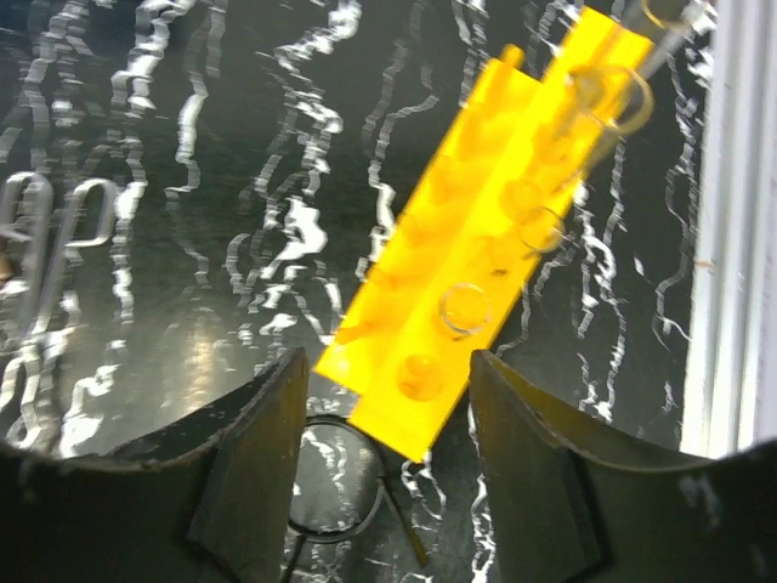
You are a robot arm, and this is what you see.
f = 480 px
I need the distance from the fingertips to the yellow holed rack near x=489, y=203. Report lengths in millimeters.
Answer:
108 mm
